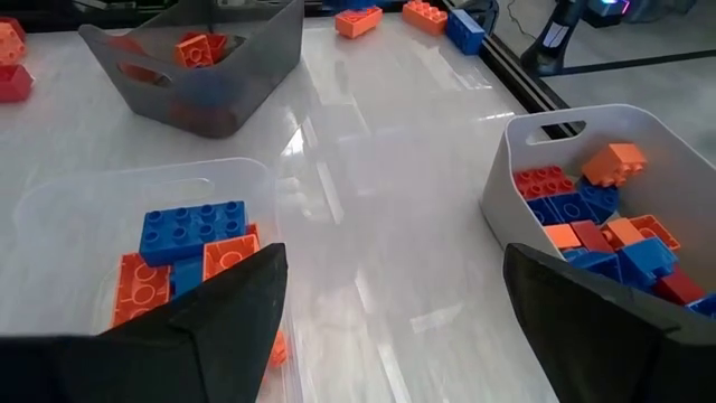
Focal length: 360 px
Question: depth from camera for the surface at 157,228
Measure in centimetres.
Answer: 23.3

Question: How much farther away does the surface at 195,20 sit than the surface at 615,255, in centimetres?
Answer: 20.9

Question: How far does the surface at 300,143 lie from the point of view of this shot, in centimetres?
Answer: 36.4

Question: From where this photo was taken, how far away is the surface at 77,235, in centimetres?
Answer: 28.1

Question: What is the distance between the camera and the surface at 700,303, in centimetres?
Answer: 22.5

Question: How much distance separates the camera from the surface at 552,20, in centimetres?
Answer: 198.8

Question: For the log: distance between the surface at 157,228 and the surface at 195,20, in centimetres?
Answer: 32.1

